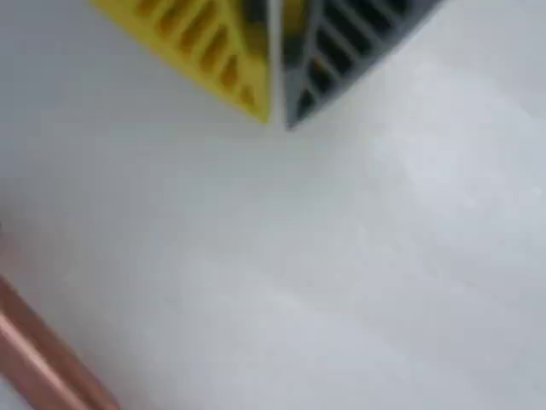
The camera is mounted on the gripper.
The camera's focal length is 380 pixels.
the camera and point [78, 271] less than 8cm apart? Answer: No.
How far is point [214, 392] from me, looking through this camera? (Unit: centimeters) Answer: 14.2cm.
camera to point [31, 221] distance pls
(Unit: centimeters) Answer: 14.5cm.
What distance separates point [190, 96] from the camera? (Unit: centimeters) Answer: 15.0cm.
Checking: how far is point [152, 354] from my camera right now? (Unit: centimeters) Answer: 14.3cm.
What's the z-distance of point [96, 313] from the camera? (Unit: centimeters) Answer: 14.4cm.
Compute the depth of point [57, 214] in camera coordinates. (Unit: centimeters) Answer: 14.6cm.
